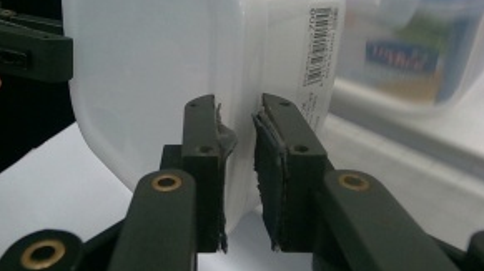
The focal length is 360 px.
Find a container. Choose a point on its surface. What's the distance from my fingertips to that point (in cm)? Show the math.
Where the fingertips would meet: pixel (234, 125), depth ~ 11.2 cm
Container: pixel (202, 5), depth ~ 11.4 cm
Ahead = object depth - fingertip depth = 11.4 - 11.2 = 0.2 cm
Right of the fingertips ~ -1.0 cm
Down from the fingertips ~ -3.8 cm
Total distance = sqrt(ahead**2 + right**2 + down**2) = sqrt(0.2**2 + (-1.0)**2 + (-3.8)**2) = 3.9 cm
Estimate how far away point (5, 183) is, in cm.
50.9
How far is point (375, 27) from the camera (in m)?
0.157
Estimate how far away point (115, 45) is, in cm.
17.4
